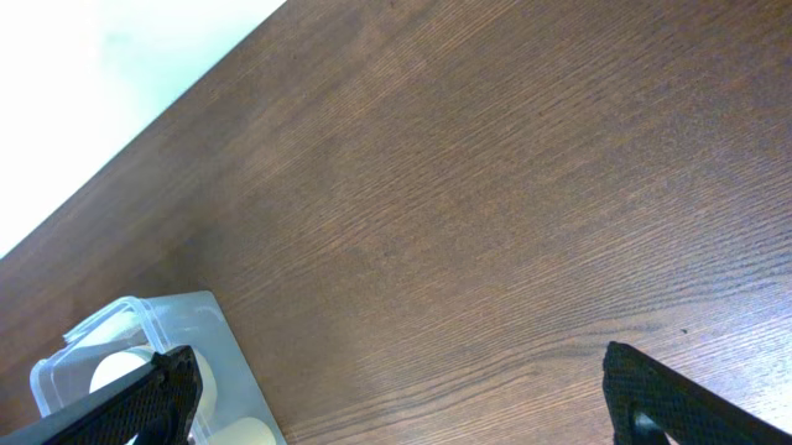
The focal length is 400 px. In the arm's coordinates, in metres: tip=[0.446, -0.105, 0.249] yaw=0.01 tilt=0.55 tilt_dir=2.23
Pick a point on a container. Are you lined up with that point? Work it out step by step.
Container: at (161, 323)
Going straight down, the gripper lands at: (501, 262)
Error right in the picture ≈ -0.292 m
Error up in the picture ≈ -0.060 m
Picture right, in the arm's axes = (cos(yaw), sin(yaw)) = (cos(0.01), sin(0.01)) = (1.000, 0.010)
Picture up, in the arm's axes = (-sin(yaw), cos(yaw)) = (-0.010, 1.000)
Move = error right × picture right + error up × picture up = -0.292 × (1.000, 0.010) + (-0.060) × (-0.010, 1.000) = (-0.291, -0.063) m
Goal = tip + move = (0.446, -0.105) + (-0.291, -0.063) = (0.155, -0.168) m
Distance to move = √((-0.291)² + (-0.063)²) = 0.298 m
Lined up (within 0.02 m)? 0.298 ≥ 0.02, so no
